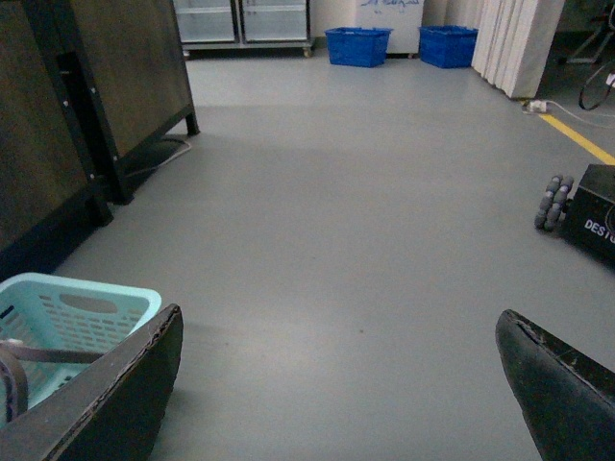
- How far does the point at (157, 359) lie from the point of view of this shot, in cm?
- 8.3cm.
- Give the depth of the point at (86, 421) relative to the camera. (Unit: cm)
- 6.3cm.
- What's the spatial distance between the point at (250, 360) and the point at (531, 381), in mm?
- 683mm.
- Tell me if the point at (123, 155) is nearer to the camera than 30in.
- No.
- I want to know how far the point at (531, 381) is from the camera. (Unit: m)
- 0.085m.
